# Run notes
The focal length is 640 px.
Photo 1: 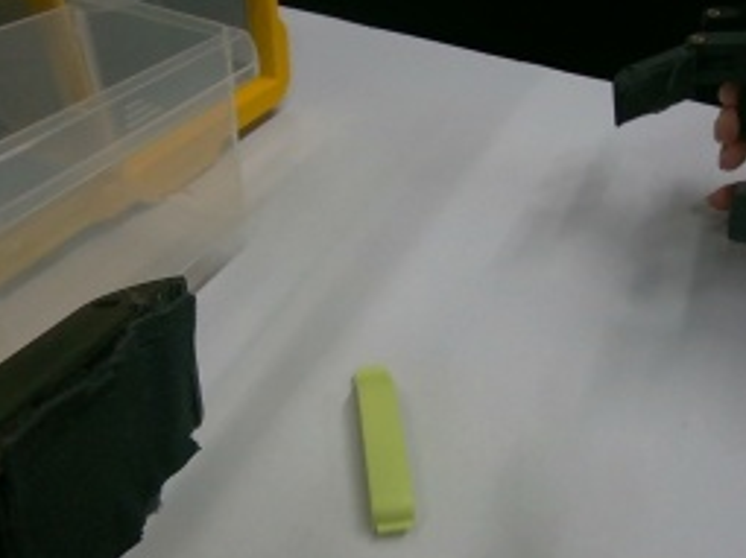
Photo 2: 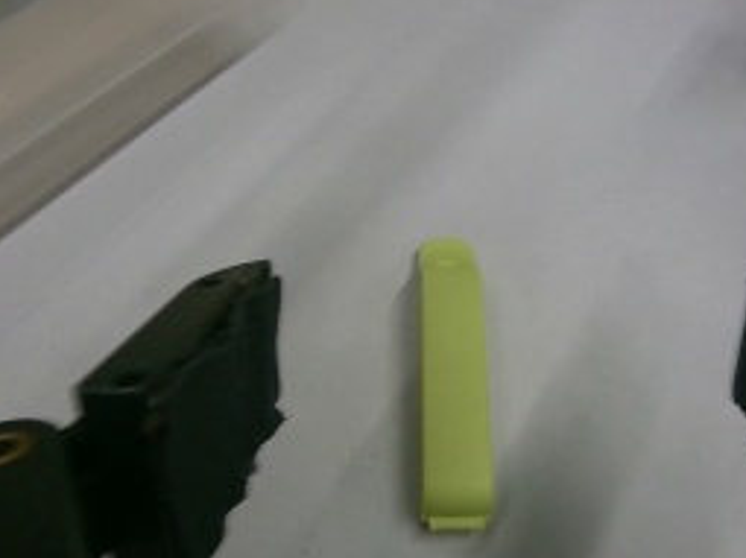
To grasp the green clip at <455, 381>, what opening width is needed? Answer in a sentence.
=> The span of the green clip at <455, 381> from edge to edge is 0.5 inches.
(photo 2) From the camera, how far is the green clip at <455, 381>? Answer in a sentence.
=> The z-distance from the camera to the green clip at <455, 381> is 5.0 inches.
